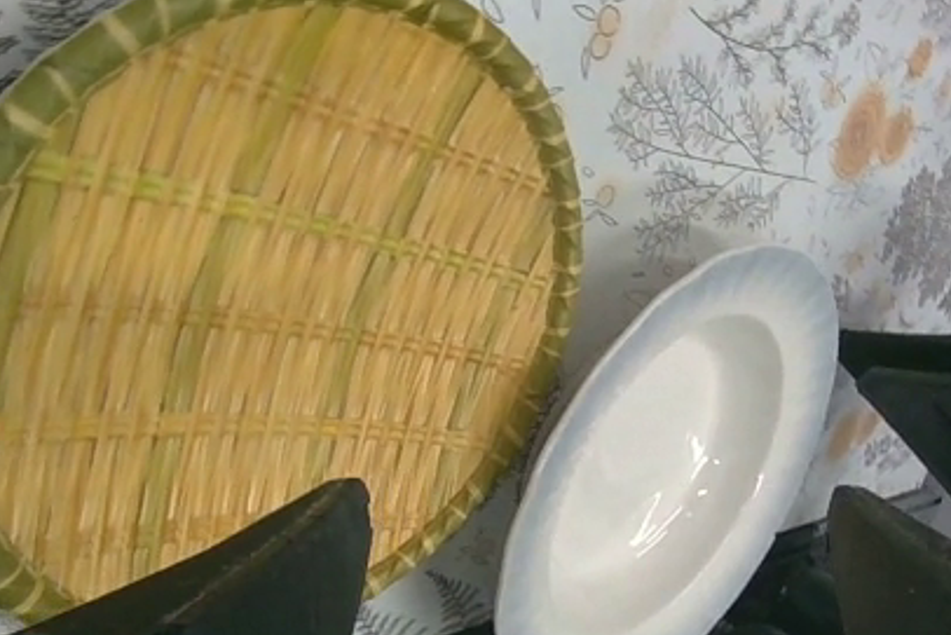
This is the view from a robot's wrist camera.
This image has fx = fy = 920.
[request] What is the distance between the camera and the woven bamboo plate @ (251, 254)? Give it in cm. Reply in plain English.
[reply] I'd say 21.7 cm.
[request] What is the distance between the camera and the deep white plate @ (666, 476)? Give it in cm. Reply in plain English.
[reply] I'd say 42.0 cm.
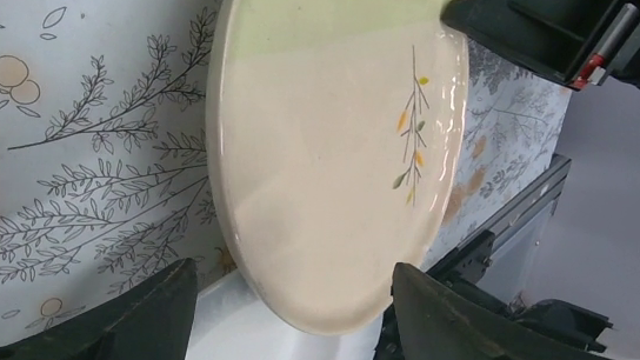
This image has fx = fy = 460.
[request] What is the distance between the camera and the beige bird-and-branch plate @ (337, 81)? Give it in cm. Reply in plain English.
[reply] I'd say 21.3 cm.
